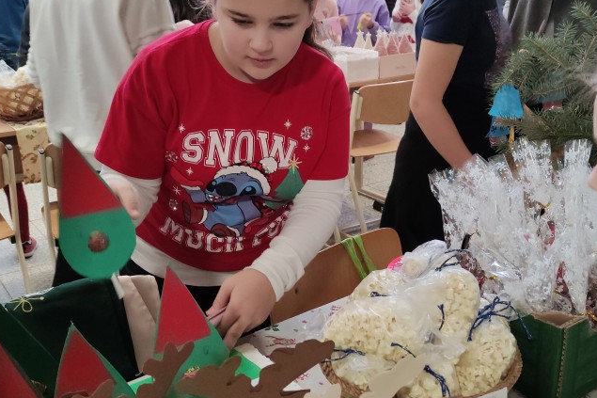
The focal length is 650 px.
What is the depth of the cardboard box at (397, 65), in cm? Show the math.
Endpoints: (379, 65), (416, 65)
True size ≈ 23.1 cm
Size in pixels = 416 − 379 = 37 px
Depth = focal length × true size / size in pixels = 650 × 23.1 / 37 = 405.8 cm
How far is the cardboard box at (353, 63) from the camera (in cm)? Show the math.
Endpoints: (333, 60), (379, 60)
True size ≈ 27.1 cm
Size in pixels = 379 − 333 = 46 px
Depth = focal length × true size / size in pixels = 650 × 27.1 / 46 = 382.9 cm
